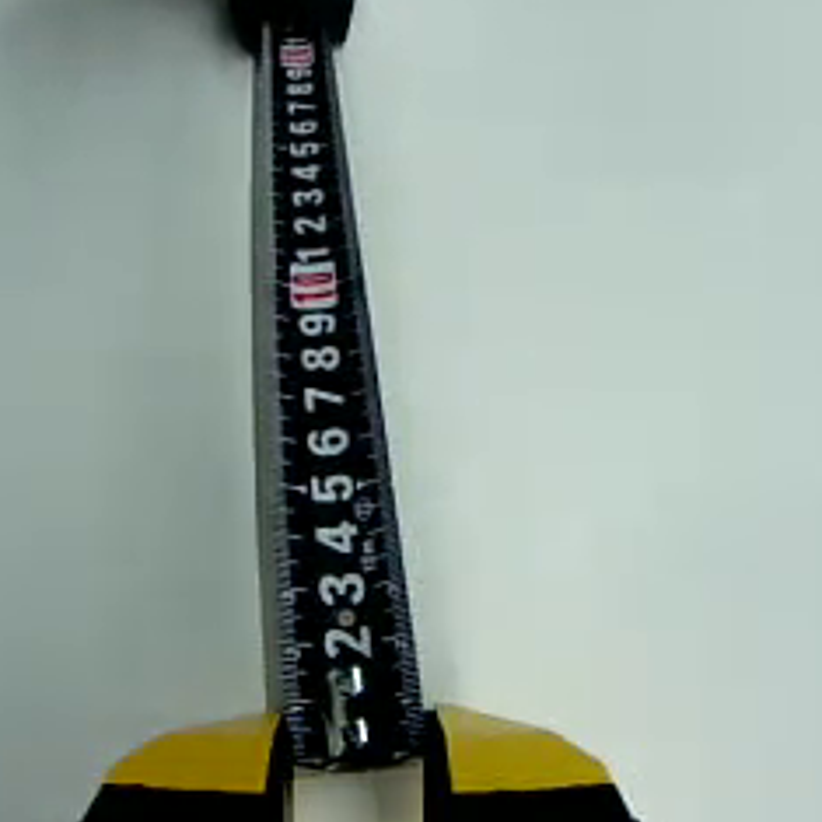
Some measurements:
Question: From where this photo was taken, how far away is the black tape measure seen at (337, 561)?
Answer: 125 mm

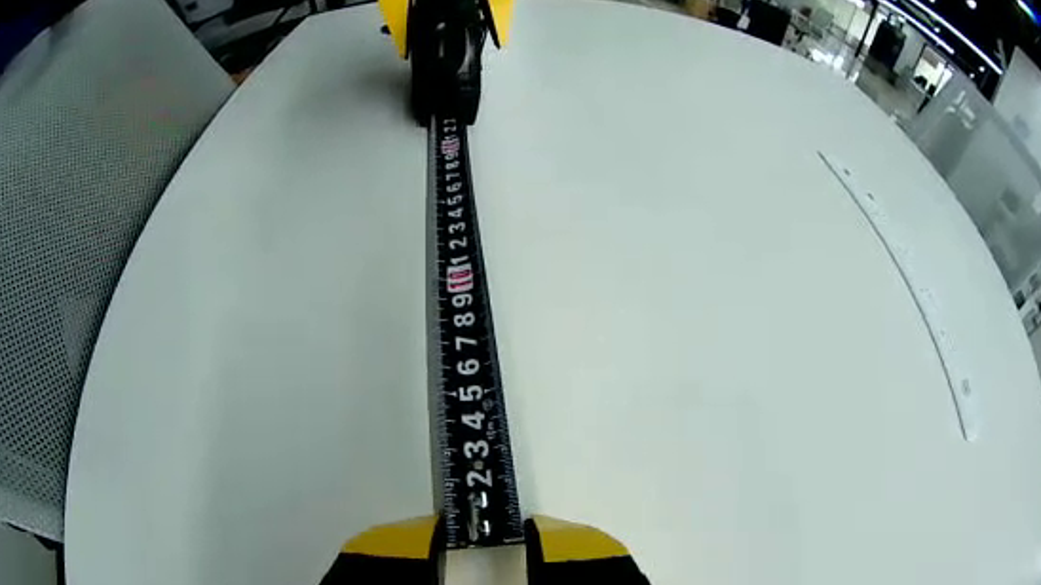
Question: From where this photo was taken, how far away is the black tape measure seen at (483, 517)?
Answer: 110 mm

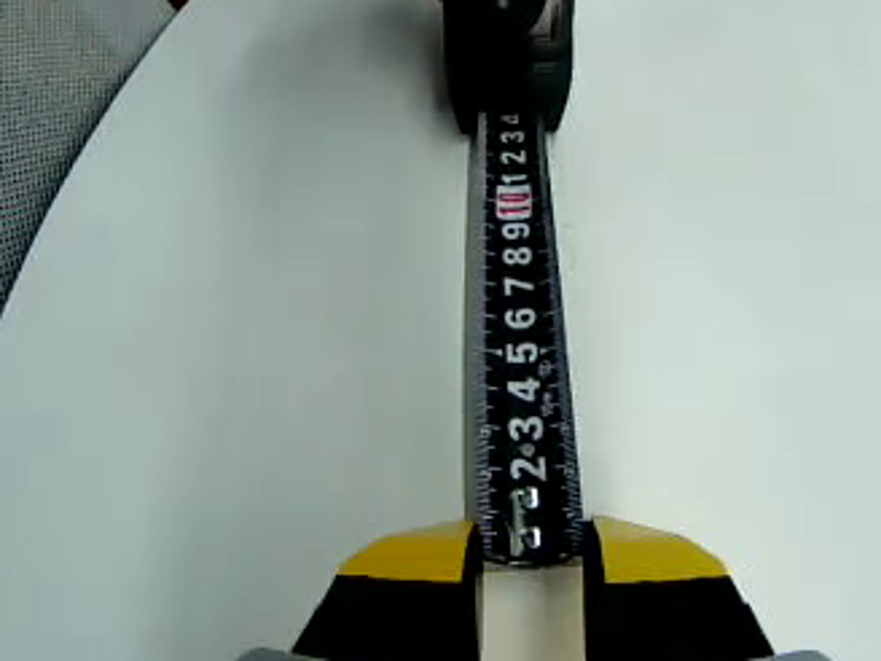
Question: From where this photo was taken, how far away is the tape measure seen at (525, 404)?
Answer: 128 mm

